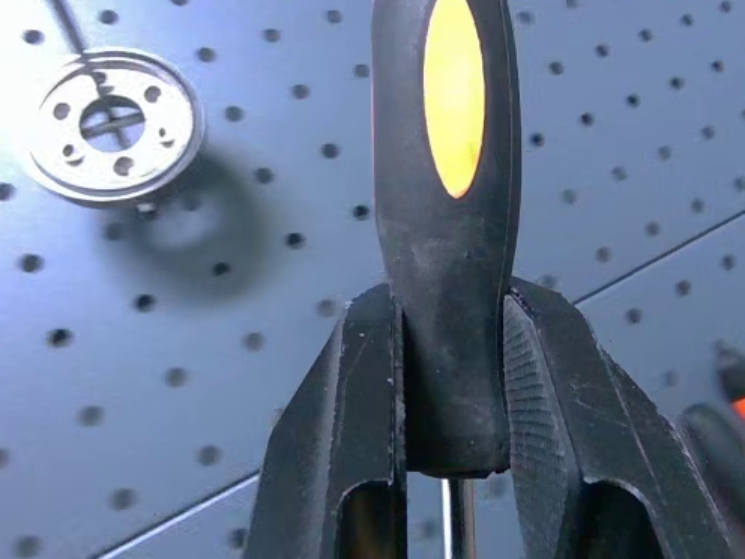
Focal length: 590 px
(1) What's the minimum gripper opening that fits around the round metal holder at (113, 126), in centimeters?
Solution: The round metal holder at (113, 126) is approximately 4.7 centimeters in width.
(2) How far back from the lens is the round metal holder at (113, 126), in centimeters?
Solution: The distance between the lens and the round metal holder at (113, 126) is 18.0 centimeters.
